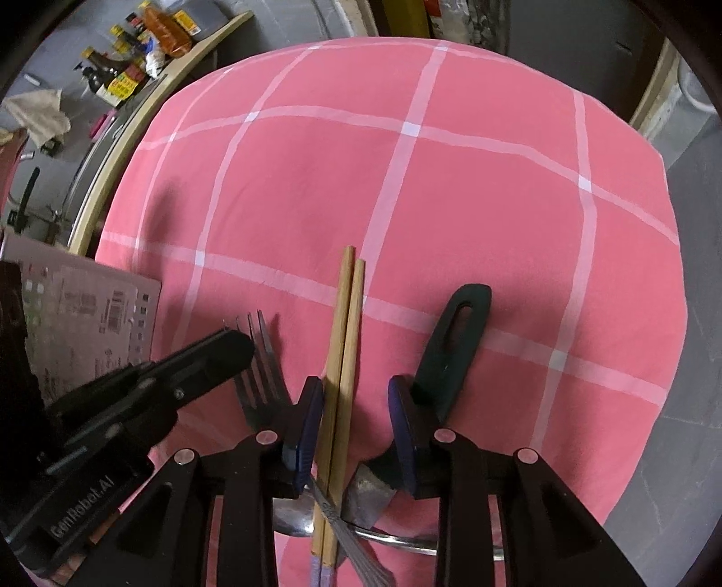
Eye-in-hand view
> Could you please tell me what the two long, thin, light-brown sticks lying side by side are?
A pair of chopsticks
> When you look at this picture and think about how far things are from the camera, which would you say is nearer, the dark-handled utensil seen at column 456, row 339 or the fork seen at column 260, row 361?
Closer: the dark-handled utensil
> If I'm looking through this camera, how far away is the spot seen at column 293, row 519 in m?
The depth is 0.104 metres.
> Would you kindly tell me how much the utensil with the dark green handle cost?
I'm sorry, but I can't tell its price from the photo.
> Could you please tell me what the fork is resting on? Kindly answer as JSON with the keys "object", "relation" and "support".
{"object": "fork", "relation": "on", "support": "pink tablecloth with pale lines"}
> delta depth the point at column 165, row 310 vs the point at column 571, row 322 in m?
By about 0.054 metres.
